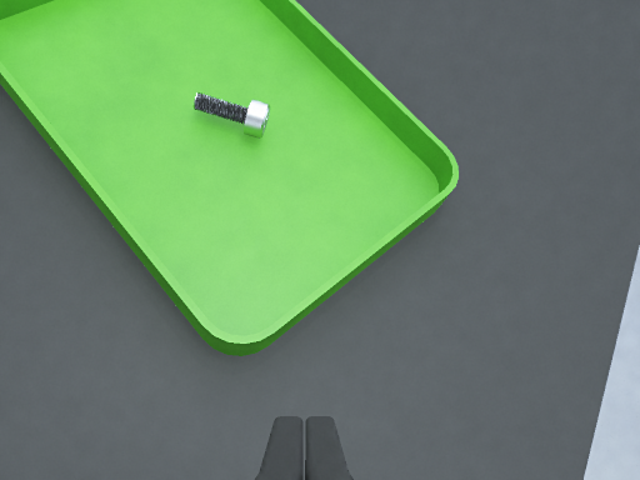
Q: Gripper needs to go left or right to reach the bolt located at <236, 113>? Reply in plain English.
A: For the bolt located at <236, 113>, it's left.
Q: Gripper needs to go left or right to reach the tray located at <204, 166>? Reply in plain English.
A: For the tray located at <204, 166>, it's left.
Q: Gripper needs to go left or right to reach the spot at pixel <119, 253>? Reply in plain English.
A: For the spot at pixel <119, 253>, it's left.
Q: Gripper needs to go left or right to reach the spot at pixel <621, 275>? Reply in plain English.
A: For the spot at pixel <621, 275>, it's right.
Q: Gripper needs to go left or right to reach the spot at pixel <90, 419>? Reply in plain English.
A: For the spot at pixel <90, 419>, it's left.
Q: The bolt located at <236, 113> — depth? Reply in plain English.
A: It's 335 mm away.
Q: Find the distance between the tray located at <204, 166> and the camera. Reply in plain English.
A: The depth is 330 mm.
